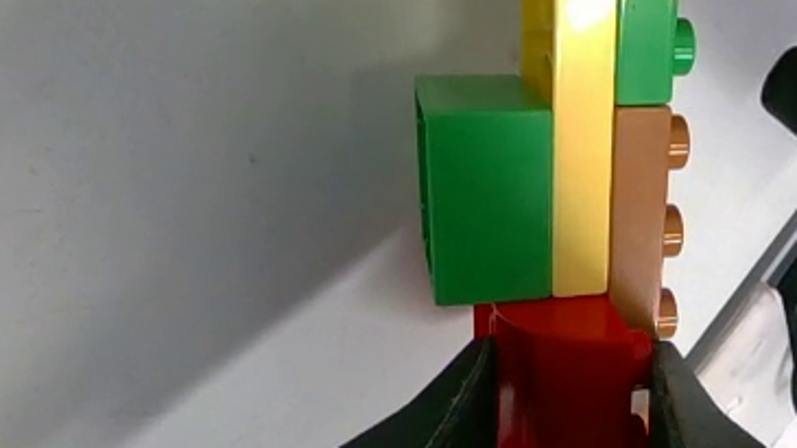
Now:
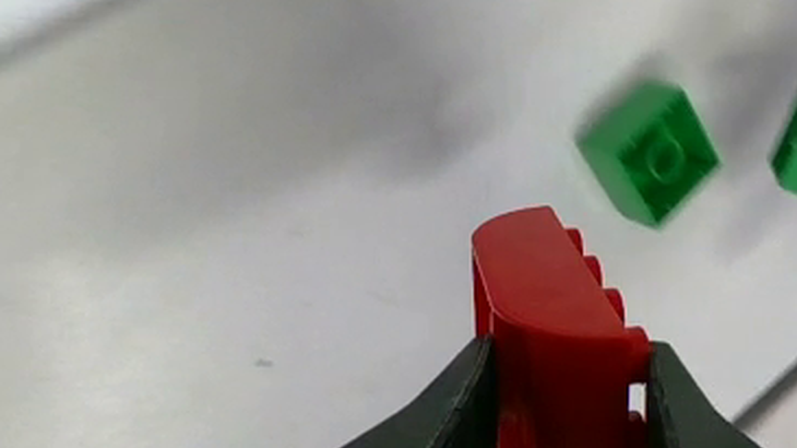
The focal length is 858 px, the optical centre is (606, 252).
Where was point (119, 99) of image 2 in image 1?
out of view
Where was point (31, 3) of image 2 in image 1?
out of view
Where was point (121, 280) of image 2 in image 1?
out of view
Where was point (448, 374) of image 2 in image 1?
on the gripper
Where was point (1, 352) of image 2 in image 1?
out of view
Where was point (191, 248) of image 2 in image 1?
out of view
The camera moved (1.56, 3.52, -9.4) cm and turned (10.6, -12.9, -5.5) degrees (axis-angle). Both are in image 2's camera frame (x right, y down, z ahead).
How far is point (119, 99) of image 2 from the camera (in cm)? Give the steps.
Match in image 1: out of view, so can't triangulate
Estimated depth ≈ 19.0 cm
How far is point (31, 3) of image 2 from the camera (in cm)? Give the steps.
Match in image 1: out of view, so can't triangulate
Estimated depth ≈ 17.2 cm
